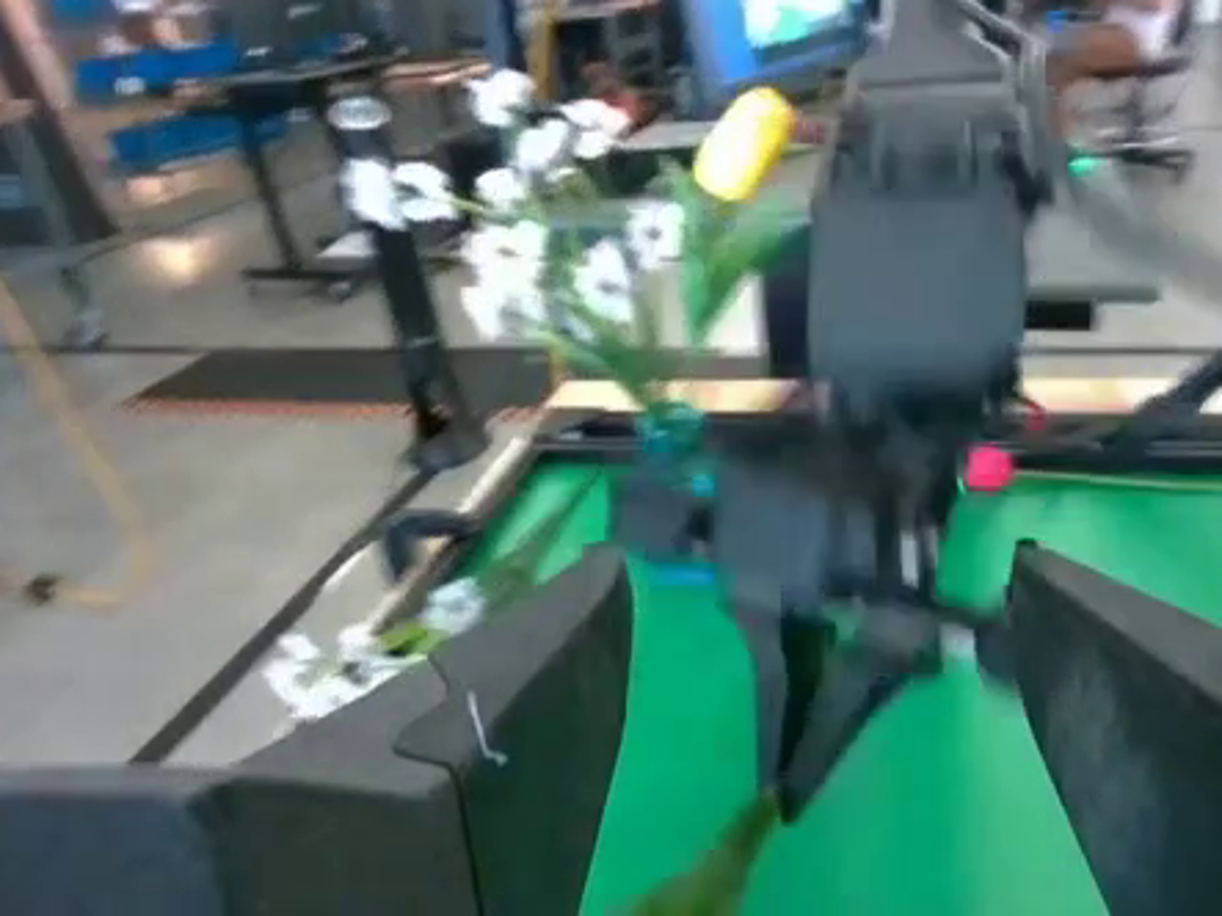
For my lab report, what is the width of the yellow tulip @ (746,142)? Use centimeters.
3.9 centimeters, roughly.

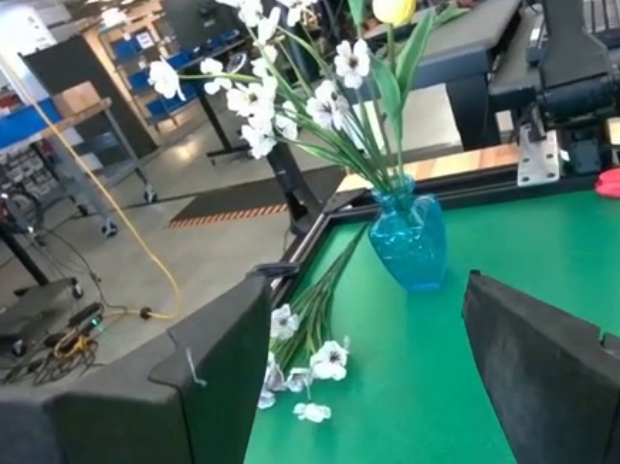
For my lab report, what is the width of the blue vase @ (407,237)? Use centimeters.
8.0 centimeters, roughly.

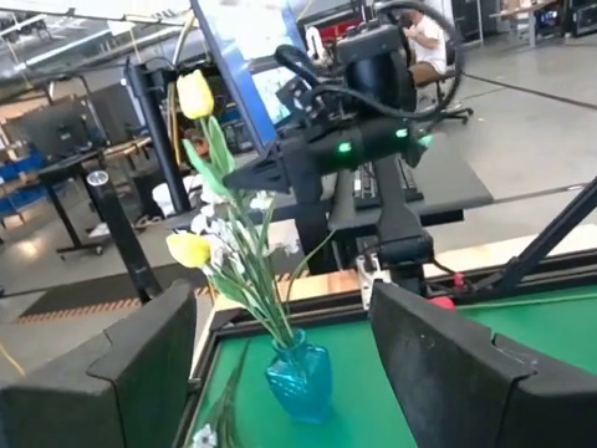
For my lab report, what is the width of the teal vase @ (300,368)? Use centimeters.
8.4 centimeters, roughly.

